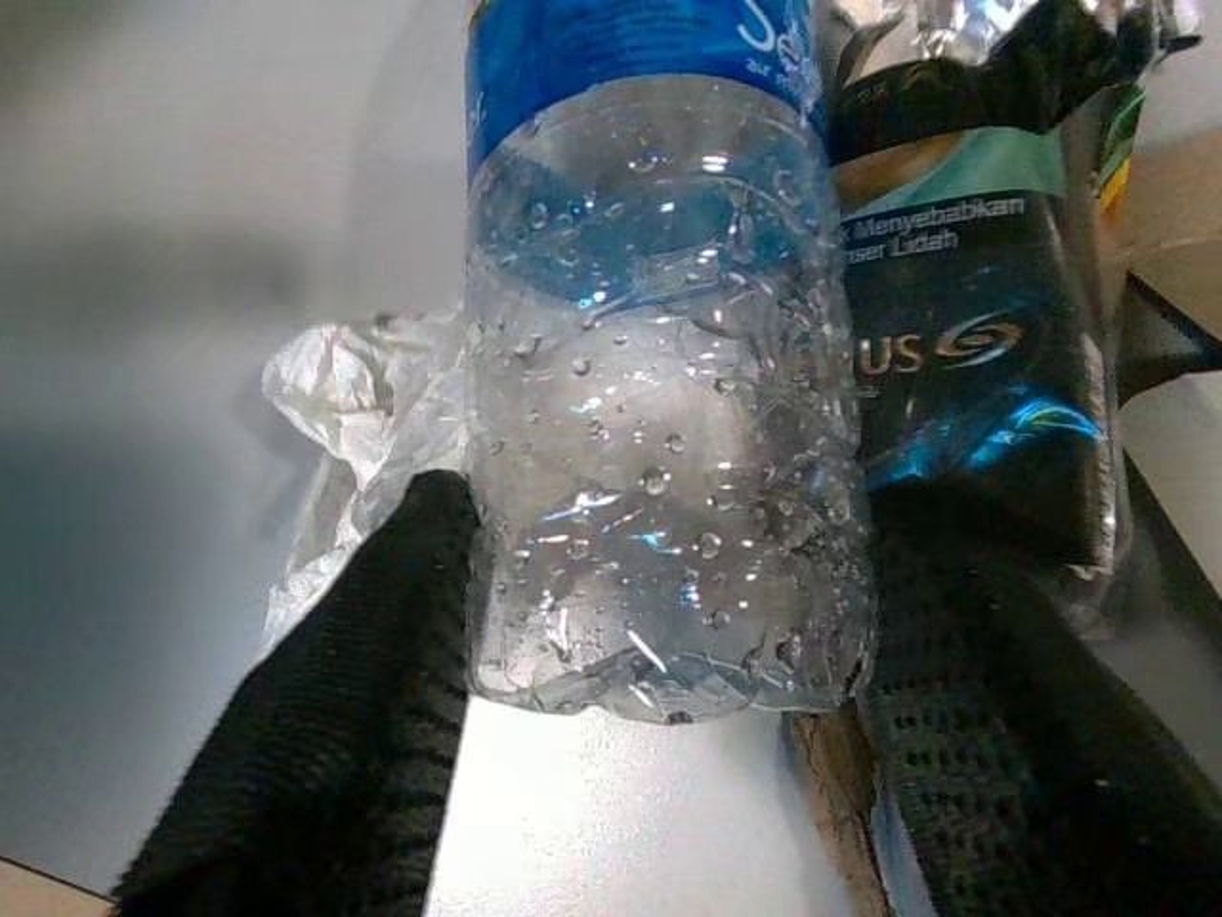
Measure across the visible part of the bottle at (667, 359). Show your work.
Real size ≈ 4.9 cm
Endpoints: (469, 363), (851, 357)
Apparent size = √((851 − 469)² + (363 − 357)²) = 382 px
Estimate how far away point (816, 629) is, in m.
0.086
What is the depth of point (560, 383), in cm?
9.3
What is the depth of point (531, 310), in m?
0.096
